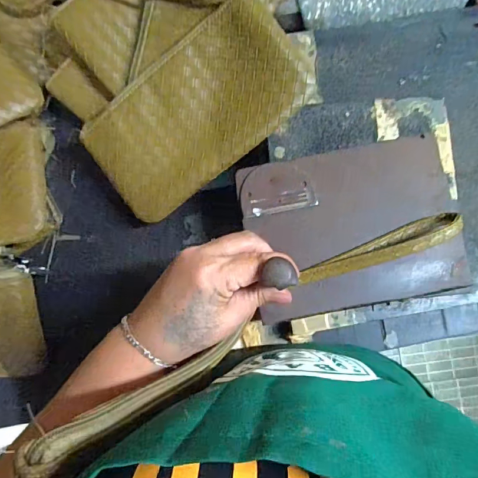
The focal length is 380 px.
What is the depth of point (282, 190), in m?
0.324
